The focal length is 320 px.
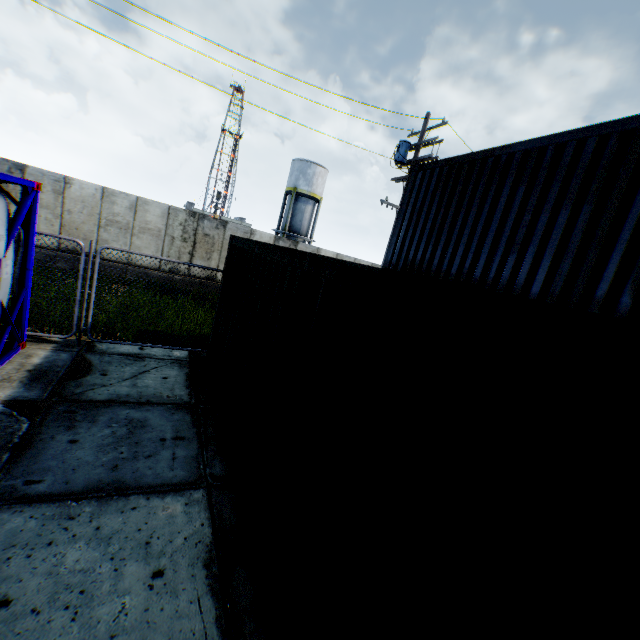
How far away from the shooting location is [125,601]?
8.32 feet

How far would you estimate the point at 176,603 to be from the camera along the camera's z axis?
261cm

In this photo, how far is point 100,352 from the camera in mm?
6637

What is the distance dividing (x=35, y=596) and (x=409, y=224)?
28.8ft

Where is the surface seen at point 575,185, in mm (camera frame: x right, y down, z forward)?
(3998, -2105, 5008)

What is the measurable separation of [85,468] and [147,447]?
71 centimetres

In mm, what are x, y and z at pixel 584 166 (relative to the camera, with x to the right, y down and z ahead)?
(4078, -2367, 4934)

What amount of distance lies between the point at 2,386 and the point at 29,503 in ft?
8.57

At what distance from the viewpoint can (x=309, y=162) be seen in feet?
109

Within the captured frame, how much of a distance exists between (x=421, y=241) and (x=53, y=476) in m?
7.86

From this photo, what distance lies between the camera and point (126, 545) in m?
2.96

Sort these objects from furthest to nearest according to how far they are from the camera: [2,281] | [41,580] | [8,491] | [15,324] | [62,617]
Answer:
1. [15,324]
2. [2,281]
3. [8,491]
4. [41,580]
5. [62,617]

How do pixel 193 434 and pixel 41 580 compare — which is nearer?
pixel 41 580

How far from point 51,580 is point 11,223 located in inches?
198

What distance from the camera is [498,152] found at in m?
6.30

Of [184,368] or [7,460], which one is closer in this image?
[7,460]

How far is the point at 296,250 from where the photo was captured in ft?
11.5

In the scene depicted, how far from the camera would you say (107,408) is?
4875 millimetres

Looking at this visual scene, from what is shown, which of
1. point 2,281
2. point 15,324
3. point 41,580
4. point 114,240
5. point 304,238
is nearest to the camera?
point 41,580

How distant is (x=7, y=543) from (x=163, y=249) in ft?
44.0

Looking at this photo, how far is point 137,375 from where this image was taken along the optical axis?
240 inches

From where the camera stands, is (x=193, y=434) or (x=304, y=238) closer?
(x=193, y=434)

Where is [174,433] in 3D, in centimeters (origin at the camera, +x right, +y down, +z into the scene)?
(-214, 167, 471)
